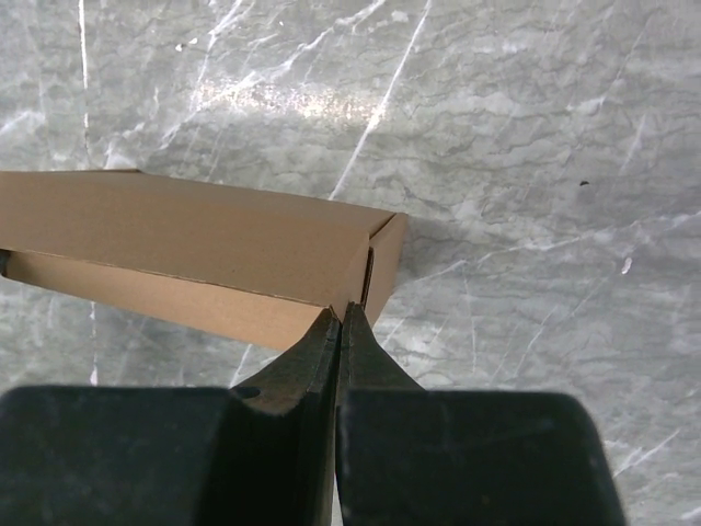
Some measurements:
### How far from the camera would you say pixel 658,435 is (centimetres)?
about 24.0 cm

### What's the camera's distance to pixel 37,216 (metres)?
about 0.171 m

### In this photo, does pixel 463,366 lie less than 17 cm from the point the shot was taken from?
no

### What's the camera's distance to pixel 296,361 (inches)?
about 3.7 in

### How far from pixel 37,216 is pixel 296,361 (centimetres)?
about 14.5 cm

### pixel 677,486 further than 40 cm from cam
no

